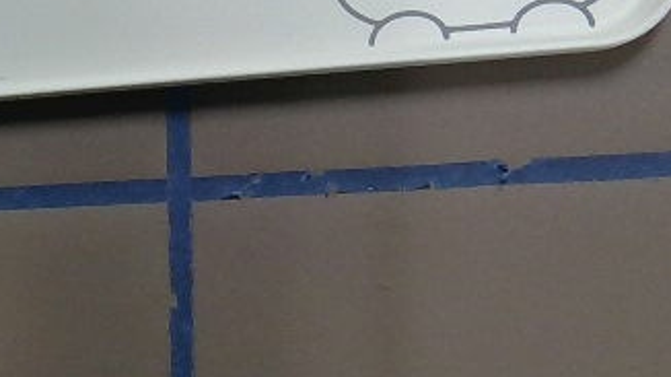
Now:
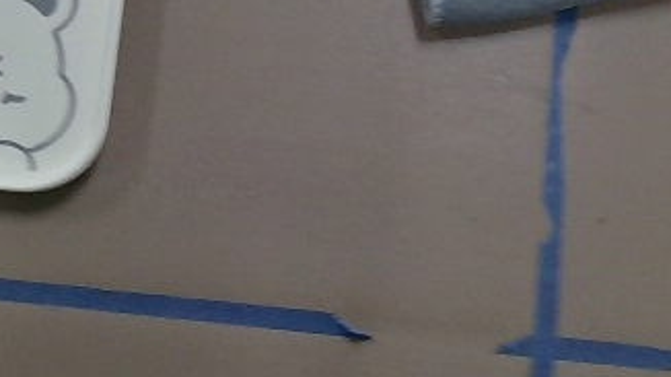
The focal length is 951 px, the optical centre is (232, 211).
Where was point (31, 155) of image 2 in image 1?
[587, 9]
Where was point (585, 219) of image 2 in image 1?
out of view
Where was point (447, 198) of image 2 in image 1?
out of view
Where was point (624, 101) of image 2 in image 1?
out of view
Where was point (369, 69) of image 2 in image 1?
out of view
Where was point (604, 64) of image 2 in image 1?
out of view
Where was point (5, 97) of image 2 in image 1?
out of view
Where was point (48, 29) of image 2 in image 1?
out of view
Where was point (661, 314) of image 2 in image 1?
out of view
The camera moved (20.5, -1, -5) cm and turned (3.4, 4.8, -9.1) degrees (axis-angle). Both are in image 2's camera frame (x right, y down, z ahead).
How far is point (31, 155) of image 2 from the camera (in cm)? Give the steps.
Same point in image 1: (587, 9)
Lens distortion: small
Corrected for the turn = (587, 9) rotated by (-3.4, -4.8, 9.1) degrees = (518, 122)
Disparity in x = 518 − 31 = 487 px
Pixels from centre = 518 − 232 = 286 px
Depth = (focal length × move right − pixels from centre × move ahead) / disparity = (951 × 20.5 − 286 × (-5)) / 487 = (19495.5 − (-1430)) / 487 = 20925.5 / 487 = 43.0 cm
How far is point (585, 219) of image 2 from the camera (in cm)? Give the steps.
Same point in image 1: out of view, so can't triangulate
Depth ≈ 41.5 cm
